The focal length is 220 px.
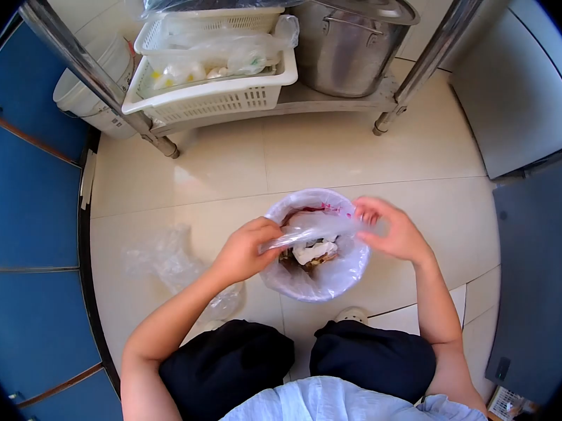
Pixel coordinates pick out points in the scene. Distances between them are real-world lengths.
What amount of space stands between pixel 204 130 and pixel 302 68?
37.8 centimetres

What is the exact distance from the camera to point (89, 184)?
1.980 ft

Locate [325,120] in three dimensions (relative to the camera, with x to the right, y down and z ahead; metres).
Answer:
(0.148, -0.299, 0.665)

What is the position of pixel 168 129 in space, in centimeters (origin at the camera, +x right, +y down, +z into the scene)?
(-28.7, -20.7, 46.9)

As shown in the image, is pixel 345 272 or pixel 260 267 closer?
pixel 260 267

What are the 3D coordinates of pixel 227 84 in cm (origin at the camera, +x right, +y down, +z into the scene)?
(-9.2, -21.7, 31.7)

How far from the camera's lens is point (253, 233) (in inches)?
12.40

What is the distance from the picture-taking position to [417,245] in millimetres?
271

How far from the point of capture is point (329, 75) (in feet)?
1.412

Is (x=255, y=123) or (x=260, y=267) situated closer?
(x=260, y=267)

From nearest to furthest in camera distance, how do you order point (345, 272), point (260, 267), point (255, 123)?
point (260, 267) < point (345, 272) < point (255, 123)

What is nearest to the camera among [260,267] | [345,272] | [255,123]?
[260,267]

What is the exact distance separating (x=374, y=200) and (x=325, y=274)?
0.205 metres

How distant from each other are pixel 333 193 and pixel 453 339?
361 millimetres

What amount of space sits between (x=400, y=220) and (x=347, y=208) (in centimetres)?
13.7

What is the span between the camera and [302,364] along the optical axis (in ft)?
1.748

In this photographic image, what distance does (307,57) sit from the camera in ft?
1.352

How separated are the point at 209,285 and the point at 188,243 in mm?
352

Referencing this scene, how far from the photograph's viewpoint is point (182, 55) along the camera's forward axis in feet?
0.962

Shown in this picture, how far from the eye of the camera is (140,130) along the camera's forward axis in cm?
43.8

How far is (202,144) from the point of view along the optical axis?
0.667 metres

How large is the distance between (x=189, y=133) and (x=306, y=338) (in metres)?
0.743
